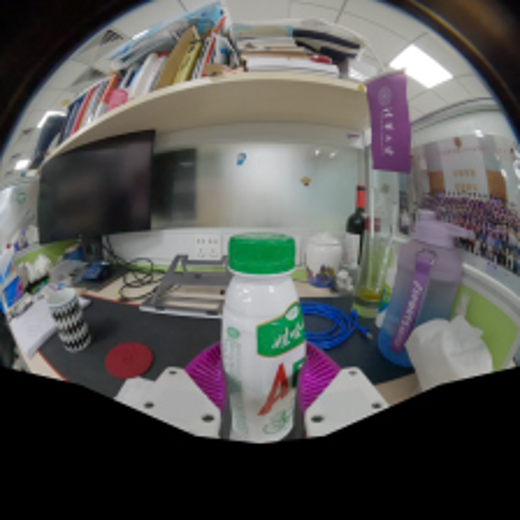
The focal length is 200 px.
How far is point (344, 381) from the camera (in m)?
0.081
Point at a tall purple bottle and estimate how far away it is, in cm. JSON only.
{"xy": [428, 277], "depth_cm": 17.7}
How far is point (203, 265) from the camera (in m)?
0.583
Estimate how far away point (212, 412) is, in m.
0.062
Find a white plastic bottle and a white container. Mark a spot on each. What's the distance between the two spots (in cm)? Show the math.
White plastic bottle: at (263, 347), depth ≈ 9.4 cm
White container: at (323, 254), depth ≈ 48.0 cm
Gap in the image plane ≈ 16.1 cm
Depth gap = 48.0 - 9.4 = 38.6 cm
Distance = sqrt(gap in the image plane^2 + depth gap^2) = sqrt(16.1^2 + 38.6^2) = 41.8 cm
